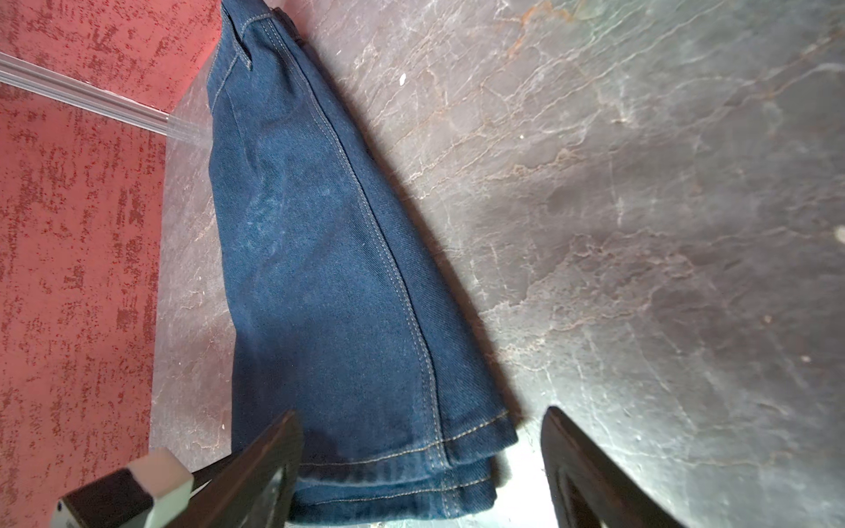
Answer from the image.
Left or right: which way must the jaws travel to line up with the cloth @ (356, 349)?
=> Left.
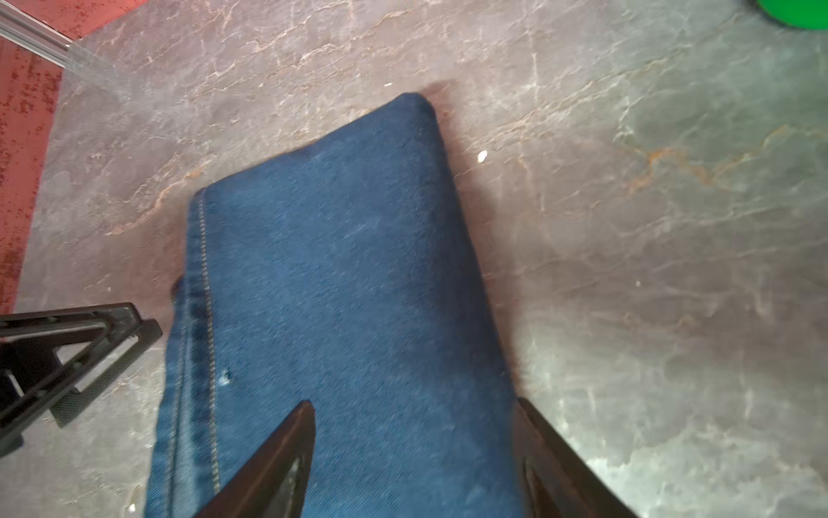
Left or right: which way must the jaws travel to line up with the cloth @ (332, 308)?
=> Left.
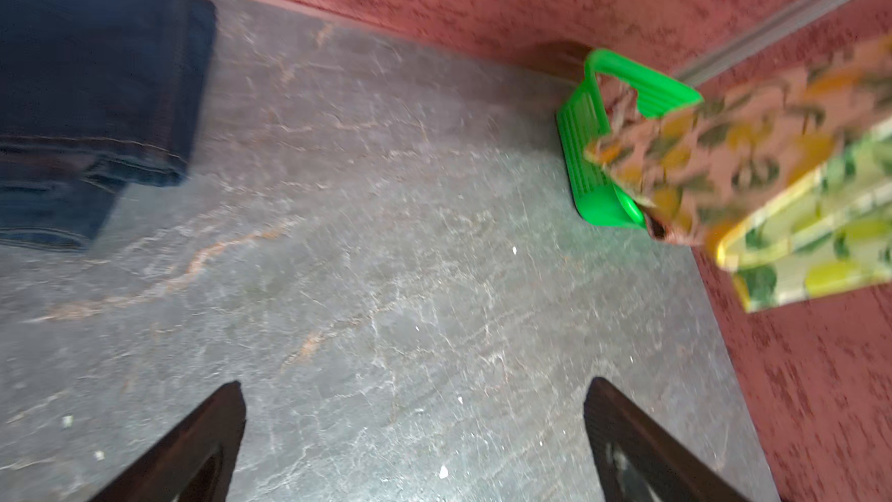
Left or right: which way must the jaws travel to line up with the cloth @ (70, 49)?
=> Left.
